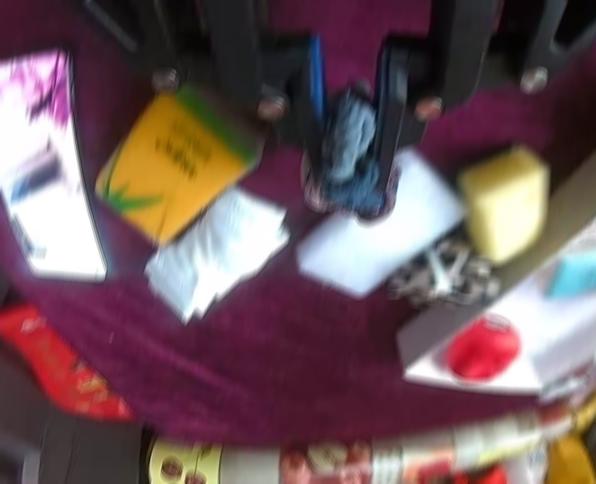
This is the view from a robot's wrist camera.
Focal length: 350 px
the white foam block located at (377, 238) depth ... 185 millimetres
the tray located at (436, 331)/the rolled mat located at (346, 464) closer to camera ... The tray
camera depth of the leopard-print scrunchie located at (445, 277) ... 188 millimetres
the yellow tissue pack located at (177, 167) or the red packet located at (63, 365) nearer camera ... The yellow tissue pack
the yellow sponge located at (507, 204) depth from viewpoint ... 152 millimetres
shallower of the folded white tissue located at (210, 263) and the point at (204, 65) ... The point at (204, 65)
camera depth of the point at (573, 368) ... 307 millimetres
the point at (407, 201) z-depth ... 169 millimetres
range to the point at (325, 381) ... 351 millimetres
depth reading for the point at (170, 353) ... 304 millimetres
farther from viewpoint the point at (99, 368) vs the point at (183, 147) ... The point at (99, 368)
